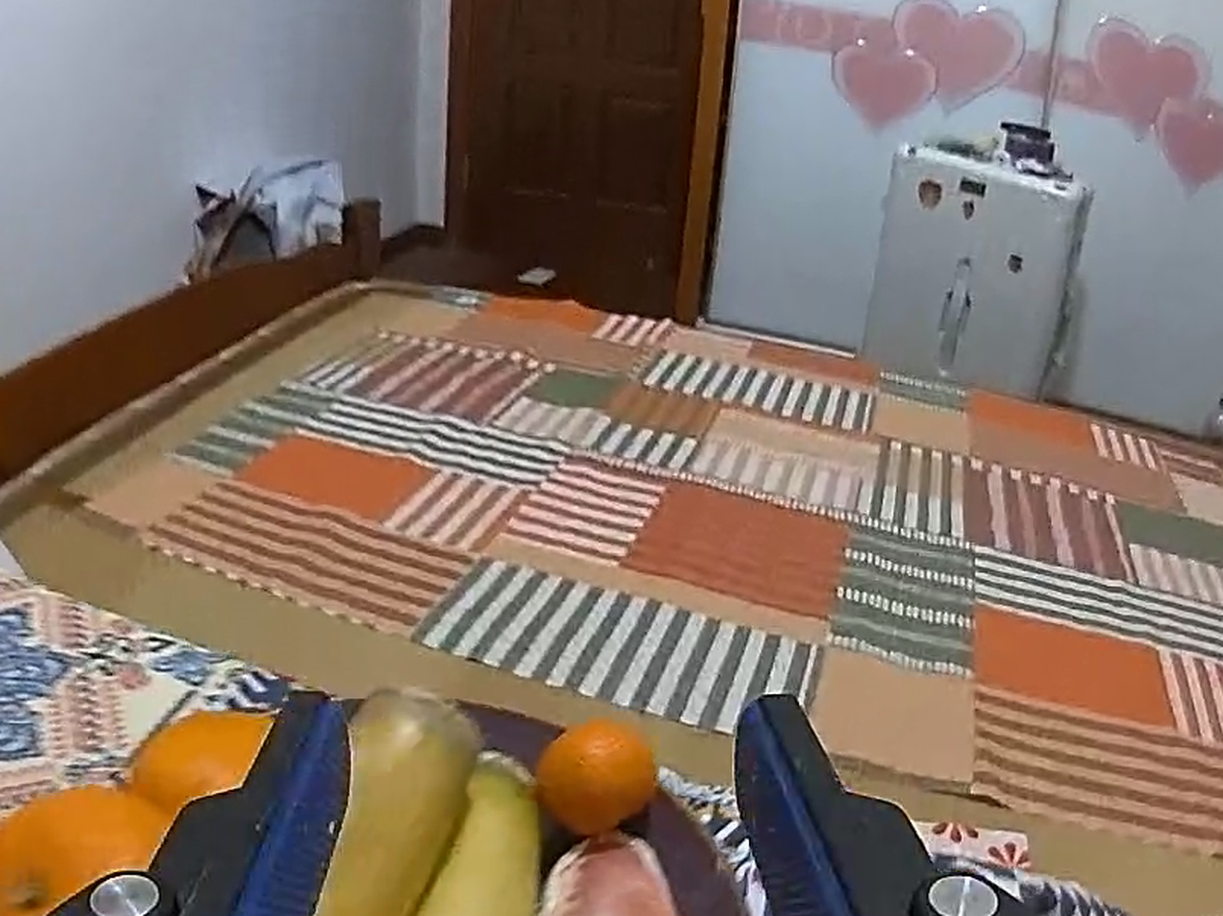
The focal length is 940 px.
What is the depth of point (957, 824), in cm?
53.4
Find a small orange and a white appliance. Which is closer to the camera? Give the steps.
Small orange: pixel (600, 769), depth ≈ 26.5 cm
White appliance: pixel (971, 303), depth ≈ 154.9 cm
Compare the depths: 26.5 < 154.9
Closer: small orange
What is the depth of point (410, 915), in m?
0.215
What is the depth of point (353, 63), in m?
2.350
